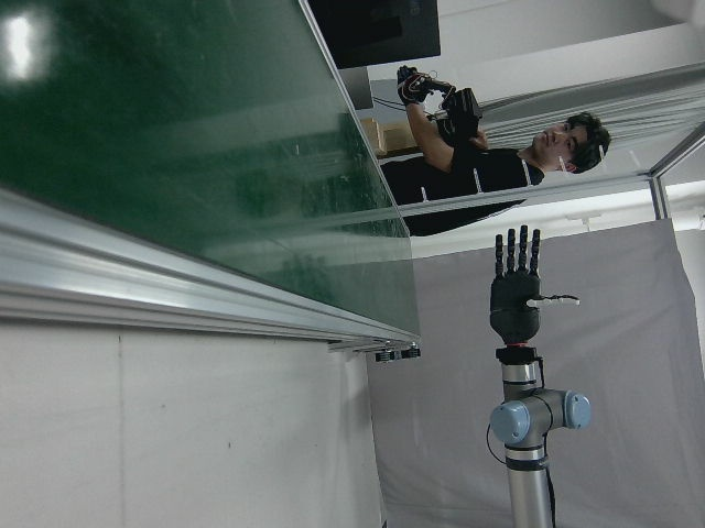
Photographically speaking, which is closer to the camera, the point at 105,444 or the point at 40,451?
the point at 40,451

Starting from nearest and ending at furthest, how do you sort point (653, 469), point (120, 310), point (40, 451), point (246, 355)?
point (120, 310) → point (40, 451) → point (246, 355) → point (653, 469)

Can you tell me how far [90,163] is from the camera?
13.9cm

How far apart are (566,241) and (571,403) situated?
60.3 cm

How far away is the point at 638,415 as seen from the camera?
1397mm

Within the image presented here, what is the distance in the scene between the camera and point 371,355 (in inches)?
63.15

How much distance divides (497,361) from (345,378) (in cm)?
49.3

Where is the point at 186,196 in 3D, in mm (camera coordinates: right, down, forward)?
(-62, -25, 189)

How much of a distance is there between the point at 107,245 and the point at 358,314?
38.7 centimetres

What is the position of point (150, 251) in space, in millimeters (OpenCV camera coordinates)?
(-66, -4, 164)

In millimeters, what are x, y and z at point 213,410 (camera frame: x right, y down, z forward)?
(-169, 176, 607)

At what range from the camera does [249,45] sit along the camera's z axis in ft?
0.907

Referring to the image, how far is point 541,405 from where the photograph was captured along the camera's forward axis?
1045 millimetres

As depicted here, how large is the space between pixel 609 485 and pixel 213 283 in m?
1.530

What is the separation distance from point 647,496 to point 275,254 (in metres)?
1.508

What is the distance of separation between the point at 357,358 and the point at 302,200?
1.174m

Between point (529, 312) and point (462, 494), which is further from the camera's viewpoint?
point (462, 494)

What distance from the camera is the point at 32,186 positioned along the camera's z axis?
119 millimetres

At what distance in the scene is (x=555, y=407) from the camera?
1.054m

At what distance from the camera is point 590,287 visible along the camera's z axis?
1474mm

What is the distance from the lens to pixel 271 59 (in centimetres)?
31.3

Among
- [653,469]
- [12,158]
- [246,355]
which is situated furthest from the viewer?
[653,469]
